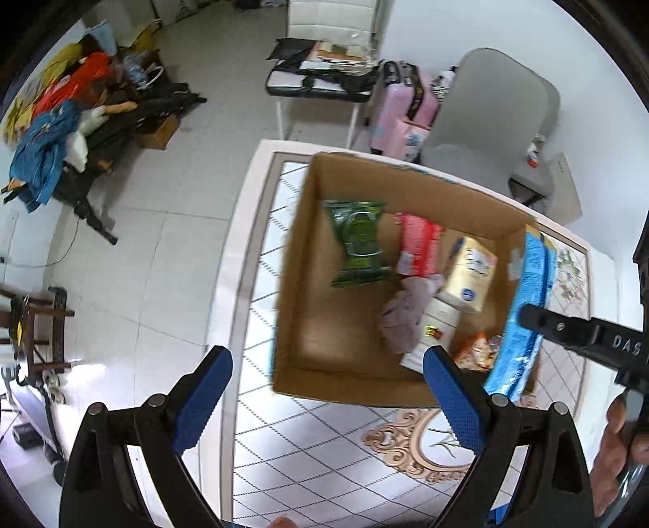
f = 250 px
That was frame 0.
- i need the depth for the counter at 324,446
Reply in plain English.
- From the viewpoint of this photo, the counter at 324,446 is 29.5 centimeters away.
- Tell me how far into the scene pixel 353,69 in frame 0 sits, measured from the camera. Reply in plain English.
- The distance from the camera to pixel 353,69 in frame 0 is 75.4 centimeters.
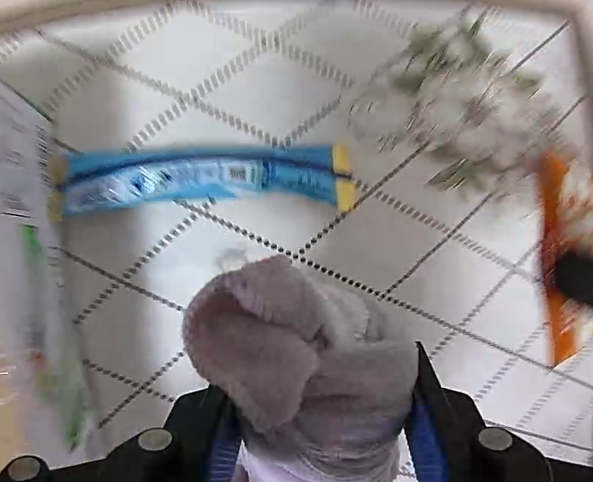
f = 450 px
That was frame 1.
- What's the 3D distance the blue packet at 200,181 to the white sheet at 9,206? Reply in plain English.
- The distance from the blue packet at 200,181 to the white sheet at 9,206 is 10.9 centimeters.
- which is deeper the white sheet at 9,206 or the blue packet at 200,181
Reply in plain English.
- Ranking the white sheet at 9,206 and the blue packet at 200,181 by depth, the farther comes out as the blue packet.
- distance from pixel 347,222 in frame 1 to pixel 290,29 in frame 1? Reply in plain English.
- A straight line from pixel 347,222 in frame 1 to pixel 290,29 in frame 1 would be 13.2 centimeters long.
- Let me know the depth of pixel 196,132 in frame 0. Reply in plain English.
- Seen from the camera, pixel 196,132 in frame 0 lies at a depth of 116.9 centimeters.
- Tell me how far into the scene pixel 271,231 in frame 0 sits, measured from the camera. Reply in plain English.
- Pixel 271,231 in frame 0 sits 34.7 centimeters from the camera.
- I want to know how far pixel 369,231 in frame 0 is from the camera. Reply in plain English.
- The z-distance from the camera to pixel 369,231 in frame 0 is 29.6 centimeters.
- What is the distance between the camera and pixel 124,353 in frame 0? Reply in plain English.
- The z-distance from the camera to pixel 124,353 in frame 0 is 92.4 centimeters.
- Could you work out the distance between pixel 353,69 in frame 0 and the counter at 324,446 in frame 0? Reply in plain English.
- Between pixel 353,69 in frame 0 and the counter at 324,446 in frame 0, the distance is 118.5 centimeters.
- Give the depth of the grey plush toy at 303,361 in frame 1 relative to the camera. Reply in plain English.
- In camera coordinates, the grey plush toy at 303,361 in frame 1 has a depth of 10.2 centimeters.
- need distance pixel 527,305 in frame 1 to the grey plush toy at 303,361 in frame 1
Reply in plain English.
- Pixel 527,305 in frame 1 and the grey plush toy at 303,361 in frame 1 are 27.4 centimeters apart.
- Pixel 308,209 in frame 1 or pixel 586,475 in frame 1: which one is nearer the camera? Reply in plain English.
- Of pixel 308,209 in frame 1 and pixel 586,475 in frame 1, the lower depth value goes to pixel 586,475 in frame 1.
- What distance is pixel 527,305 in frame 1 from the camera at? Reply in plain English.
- The distance between the lens and pixel 527,305 in frame 1 is 31.2 centimeters.
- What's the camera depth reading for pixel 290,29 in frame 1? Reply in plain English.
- The depth of pixel 290,29 in frame 1 is 27.0 centimeters.
